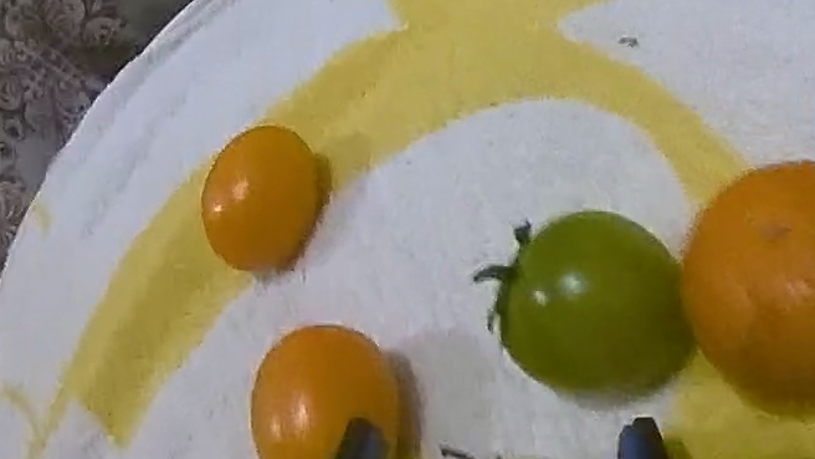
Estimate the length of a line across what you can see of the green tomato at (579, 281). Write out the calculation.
Physical size ≈ 3.3 cm
Edges: (562, 217), (609, 395)
Size in pixels = √((609 − 562)² + (395 − 217)²) = 184 px
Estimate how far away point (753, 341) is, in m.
0.108
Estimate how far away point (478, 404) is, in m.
0.163
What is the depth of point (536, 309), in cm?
13.0
